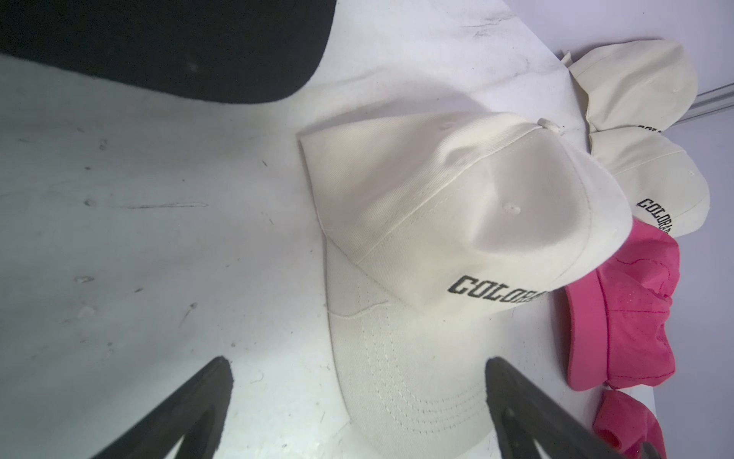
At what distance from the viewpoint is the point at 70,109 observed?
0.097m

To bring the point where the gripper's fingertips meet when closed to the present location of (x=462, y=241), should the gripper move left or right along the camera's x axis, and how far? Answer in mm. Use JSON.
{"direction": "right", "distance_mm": 50}

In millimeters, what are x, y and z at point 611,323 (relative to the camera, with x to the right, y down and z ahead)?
(278, 101, 285)

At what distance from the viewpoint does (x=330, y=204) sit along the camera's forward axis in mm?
146

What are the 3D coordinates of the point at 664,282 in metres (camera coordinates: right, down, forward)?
(0.362, 0.063, 0.306)

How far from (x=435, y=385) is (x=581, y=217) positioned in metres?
0.132

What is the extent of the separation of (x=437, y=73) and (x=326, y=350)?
0.216 m

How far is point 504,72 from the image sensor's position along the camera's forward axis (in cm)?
28.1

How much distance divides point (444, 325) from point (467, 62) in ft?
0.734

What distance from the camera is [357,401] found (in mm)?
147

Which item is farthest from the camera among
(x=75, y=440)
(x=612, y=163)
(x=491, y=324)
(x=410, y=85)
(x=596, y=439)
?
(x=612, y=163)

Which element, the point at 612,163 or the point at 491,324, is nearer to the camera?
the point at 491,324

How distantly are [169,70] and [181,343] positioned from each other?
3.83 inches

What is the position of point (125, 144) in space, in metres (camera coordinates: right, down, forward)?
(-0.096, -0.031, 0.105)

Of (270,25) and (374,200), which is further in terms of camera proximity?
(374,200)

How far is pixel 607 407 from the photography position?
311 mm

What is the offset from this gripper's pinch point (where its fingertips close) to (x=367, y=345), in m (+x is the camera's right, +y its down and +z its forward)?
(0.004, 0.016, 0.057)

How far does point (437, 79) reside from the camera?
0.215 m

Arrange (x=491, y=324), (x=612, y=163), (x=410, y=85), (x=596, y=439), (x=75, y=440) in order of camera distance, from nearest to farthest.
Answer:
(x=596, y=439) → (x=75, y=440) → (x=410, y=85) → (x=491, y=324) → (x=612, y=163)

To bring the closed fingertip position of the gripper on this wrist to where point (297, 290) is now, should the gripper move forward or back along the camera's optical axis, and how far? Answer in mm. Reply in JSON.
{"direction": "forward", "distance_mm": 40}

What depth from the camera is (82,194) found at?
96 millimetres

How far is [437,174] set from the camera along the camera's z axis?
0.129 metres

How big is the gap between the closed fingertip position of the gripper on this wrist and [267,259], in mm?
68

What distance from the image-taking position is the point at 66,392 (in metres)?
0.089

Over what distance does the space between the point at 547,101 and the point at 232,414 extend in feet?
1.443

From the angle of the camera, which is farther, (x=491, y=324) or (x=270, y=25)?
(x=491, y=324)

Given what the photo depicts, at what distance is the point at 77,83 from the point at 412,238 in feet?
0.499
